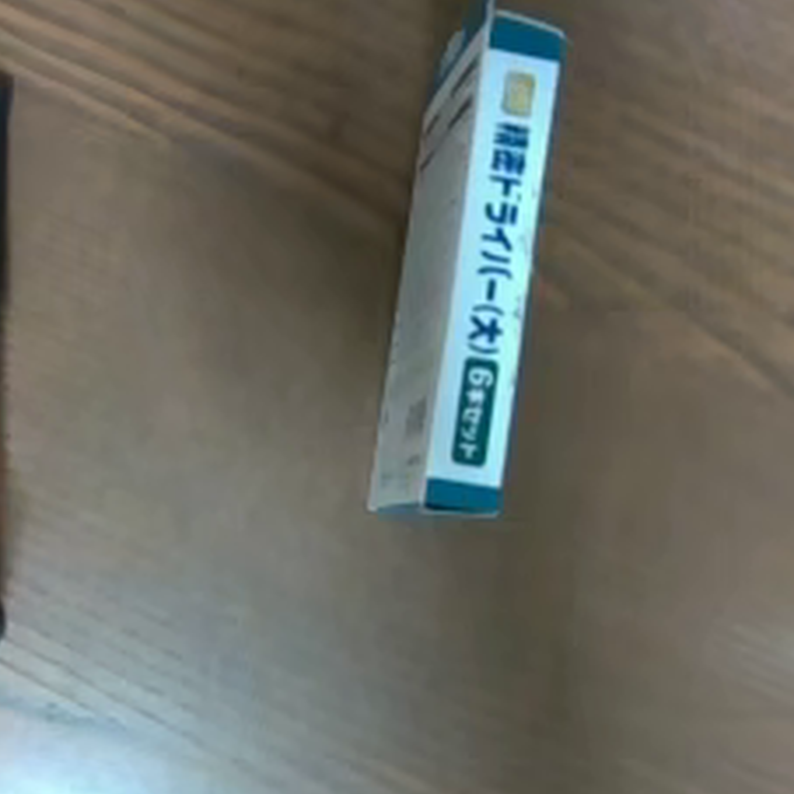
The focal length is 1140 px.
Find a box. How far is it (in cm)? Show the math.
Location: (491, 110)
Edges: (433, 512), (501, 13)
Size in pixels = √((501 − 433)² + (512 − 13)²) = 504 px
Real size ≈ 13.4 cm
Distance = focal length × real size / size in pixels = 1140 × 13.4 / 504 = 30.3 cm
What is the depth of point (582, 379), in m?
0.376
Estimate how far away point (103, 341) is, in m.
0.371
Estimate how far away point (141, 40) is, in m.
0.377
